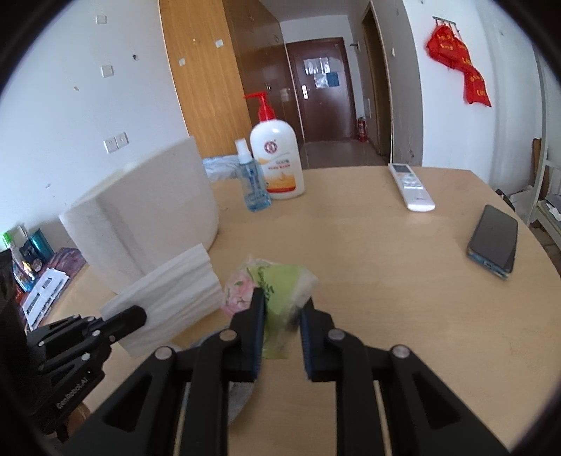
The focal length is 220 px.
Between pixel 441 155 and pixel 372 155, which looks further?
pixel 372 155

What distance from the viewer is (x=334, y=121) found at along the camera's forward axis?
3.423 meters

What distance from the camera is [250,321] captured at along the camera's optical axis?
8.9 cm

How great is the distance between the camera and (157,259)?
20.7cm

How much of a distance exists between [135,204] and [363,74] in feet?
12.033

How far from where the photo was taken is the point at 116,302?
13.0 centimetres

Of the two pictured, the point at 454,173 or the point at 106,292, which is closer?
the point at 106,292

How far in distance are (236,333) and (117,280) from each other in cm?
25.1

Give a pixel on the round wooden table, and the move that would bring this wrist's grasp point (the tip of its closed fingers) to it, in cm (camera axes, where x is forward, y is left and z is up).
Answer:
(385, 262), offset (9.7, -11.9, 0.9)

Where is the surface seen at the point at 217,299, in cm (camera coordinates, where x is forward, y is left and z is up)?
(19.5, 6.2, -5.8)

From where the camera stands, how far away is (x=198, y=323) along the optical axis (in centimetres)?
20.6

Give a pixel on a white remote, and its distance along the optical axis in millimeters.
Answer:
[412,187], 309 millimeters

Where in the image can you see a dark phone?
(494, 242)

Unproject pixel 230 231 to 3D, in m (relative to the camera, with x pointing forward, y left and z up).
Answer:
(0.344, 0.083, 0.012)

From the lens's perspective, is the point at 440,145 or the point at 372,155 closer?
the point at 440,145

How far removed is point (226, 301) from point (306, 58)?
13.569 feet

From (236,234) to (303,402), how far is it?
0.844 feet

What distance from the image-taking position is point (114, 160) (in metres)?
0.932

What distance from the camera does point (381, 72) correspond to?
1828 millimetres

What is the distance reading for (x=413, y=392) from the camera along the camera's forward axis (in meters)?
0.044
